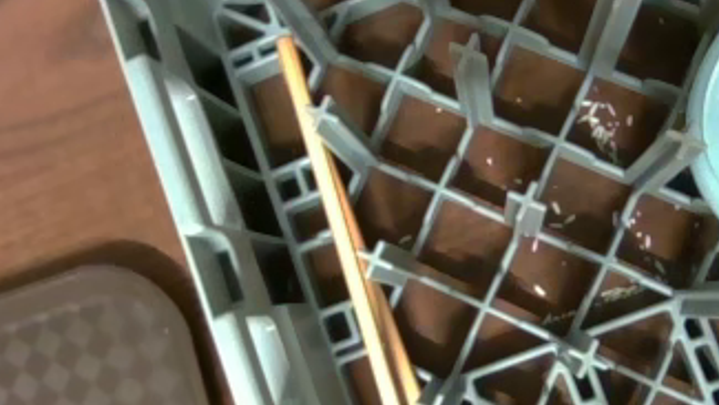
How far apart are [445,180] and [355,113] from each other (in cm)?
5.6

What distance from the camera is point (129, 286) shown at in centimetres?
34.9

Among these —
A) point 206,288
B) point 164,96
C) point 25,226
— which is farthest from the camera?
point 25,226

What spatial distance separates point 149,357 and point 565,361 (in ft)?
0.64

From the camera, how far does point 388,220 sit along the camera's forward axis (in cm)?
33.0

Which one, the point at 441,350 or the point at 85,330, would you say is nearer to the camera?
the point at 441,350

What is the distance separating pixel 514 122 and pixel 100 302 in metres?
0.21

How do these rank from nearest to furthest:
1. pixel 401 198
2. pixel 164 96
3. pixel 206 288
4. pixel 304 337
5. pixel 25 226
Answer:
pixel 206 288
pixel 164 96
pixel 304 337
pixel 401 198
pixel 25 226

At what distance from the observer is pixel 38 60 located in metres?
0.38

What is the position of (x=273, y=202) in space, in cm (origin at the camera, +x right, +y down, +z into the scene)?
(-3.8, 0.1, 32.6)

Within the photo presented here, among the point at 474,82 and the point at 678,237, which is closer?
the point at 474,82

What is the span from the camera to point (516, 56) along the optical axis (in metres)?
0.33

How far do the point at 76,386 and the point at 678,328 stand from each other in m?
0.28

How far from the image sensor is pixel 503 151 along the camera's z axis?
1.064ft

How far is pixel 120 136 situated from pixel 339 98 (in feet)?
0.37

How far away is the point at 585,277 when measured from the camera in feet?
1.00

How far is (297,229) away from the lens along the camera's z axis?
1.077 ft

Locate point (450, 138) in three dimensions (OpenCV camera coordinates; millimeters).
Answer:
(41, -29, 329)

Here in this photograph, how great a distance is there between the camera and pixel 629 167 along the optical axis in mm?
308

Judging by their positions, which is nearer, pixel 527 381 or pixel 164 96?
pixel 164 96

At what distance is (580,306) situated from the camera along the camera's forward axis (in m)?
0.29

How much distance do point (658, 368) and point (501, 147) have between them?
11.7 centimetres

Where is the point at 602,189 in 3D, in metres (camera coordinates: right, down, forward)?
(0.106, -0.006, 0.310)
